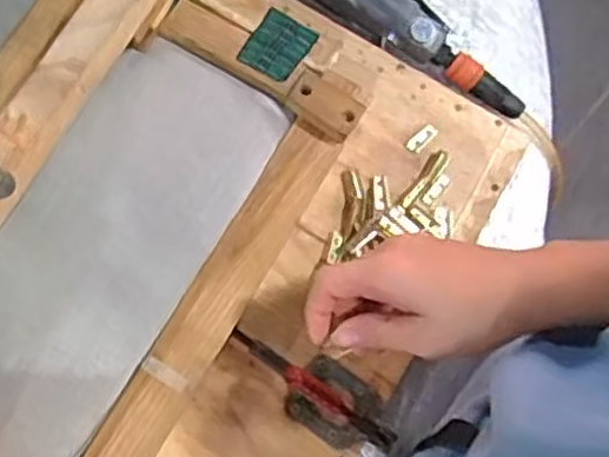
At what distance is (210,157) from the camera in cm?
62.4

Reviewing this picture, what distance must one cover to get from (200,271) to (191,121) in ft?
0.40

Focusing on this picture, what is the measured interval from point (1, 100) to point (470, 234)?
41.0cm

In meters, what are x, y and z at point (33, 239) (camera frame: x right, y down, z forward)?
(-0.209, 0.010, 0.579)

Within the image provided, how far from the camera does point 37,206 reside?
581mm

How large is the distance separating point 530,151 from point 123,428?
415 mm

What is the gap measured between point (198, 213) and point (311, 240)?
0.348 feet

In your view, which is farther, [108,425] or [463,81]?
[463,81]

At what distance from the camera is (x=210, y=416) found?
2.102ft

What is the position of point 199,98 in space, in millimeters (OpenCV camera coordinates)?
(-87, -108, 630)

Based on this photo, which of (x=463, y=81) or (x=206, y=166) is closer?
(x=206, y=166)

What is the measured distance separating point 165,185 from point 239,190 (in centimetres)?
6.0

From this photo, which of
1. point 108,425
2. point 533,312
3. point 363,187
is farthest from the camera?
point 363,187

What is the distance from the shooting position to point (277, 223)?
629mm

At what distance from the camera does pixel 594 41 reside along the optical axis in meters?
1.59

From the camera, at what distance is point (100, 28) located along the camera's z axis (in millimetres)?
556

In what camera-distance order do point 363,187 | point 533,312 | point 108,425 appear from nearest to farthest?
point 533,312, point 108,425, point 363,187

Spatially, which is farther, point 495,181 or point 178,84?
point 495,181

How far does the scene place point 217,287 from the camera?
0.61 m

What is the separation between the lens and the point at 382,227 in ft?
2.19

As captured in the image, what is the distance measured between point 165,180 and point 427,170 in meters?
0.23

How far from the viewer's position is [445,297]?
500 mm

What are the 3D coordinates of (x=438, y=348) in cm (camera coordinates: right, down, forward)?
(8.0, 7.2, 50.8)
